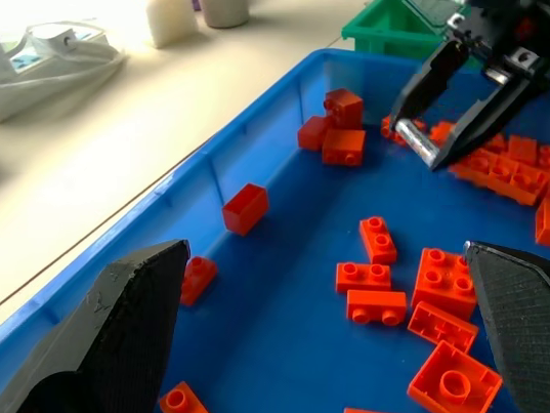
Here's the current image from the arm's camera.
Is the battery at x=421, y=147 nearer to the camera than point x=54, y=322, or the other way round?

Point x=54, y=322.

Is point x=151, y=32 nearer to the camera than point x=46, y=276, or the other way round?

Point x=46, y=276.

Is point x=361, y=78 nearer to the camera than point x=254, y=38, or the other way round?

Point x=361, y=78.

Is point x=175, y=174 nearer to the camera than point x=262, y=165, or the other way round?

Point x=175, y=174.

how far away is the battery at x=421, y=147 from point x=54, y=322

23.6 centimeters.

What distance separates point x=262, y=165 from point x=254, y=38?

30.6 centimeters.

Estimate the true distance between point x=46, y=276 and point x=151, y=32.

36.4 centimeters.

